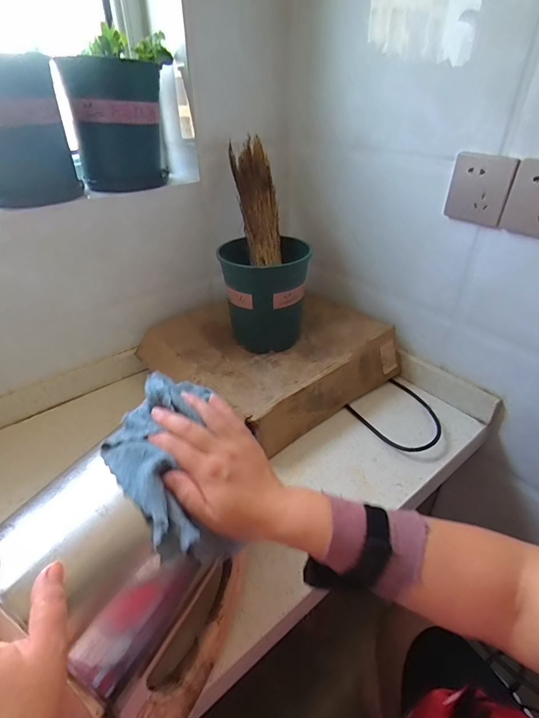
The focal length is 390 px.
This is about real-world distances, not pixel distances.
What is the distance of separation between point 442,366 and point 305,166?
0.467 metres

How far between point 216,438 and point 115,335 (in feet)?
1.456

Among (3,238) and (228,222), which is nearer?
(3,238)

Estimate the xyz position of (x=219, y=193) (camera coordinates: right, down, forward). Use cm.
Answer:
(-9.5, -31.4, 74.5)

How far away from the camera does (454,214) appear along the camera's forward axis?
59.5 cm

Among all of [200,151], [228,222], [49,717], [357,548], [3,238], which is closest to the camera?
[49,717]

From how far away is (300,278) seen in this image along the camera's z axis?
70.2cm

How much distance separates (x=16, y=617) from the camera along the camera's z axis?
0.275 meters

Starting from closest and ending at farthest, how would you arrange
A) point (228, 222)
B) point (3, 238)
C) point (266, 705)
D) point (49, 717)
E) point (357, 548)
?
point (49, 717), point (357, 548), point (3, 238), point (228, 222), point (266, 705)

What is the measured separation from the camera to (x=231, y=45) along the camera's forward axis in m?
0.645

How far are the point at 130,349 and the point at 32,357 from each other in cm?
16.7

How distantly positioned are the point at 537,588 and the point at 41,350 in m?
0.751

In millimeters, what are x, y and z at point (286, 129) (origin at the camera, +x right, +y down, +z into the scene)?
(33, -454, 775)

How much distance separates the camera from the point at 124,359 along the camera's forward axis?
777 mm

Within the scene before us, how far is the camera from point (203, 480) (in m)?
0.364

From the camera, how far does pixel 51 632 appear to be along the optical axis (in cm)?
26.0

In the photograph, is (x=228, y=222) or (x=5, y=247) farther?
(x=228, y=222)

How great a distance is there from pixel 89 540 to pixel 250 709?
46.46 inches

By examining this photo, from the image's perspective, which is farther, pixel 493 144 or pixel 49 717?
pixel 493 144

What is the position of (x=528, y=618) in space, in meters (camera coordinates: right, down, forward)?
(0.205, 0.206, 0.311)

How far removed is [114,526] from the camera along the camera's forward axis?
338 millimetres

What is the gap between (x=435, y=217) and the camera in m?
0.624

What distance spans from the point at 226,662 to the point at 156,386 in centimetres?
29.5
